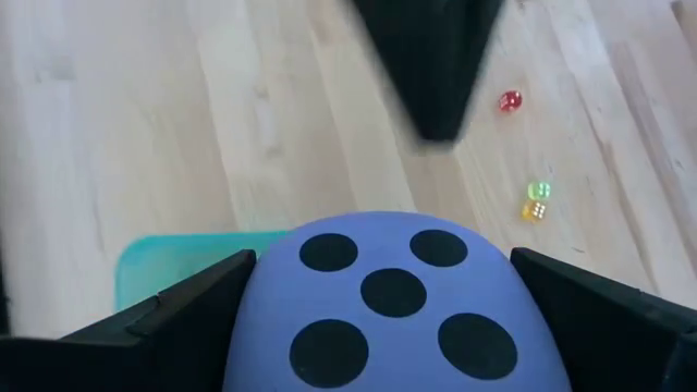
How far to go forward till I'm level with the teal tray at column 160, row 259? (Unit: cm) 12.3 cm
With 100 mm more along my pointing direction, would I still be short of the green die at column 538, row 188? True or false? true
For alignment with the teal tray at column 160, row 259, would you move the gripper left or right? left
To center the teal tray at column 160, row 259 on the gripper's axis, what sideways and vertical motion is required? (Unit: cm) 14.6 cm to the left, then 6.9 cm down
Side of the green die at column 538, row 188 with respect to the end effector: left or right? right
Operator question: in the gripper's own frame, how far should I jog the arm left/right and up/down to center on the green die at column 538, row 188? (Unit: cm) 15.2 cm to the right, then 4.0 cm down
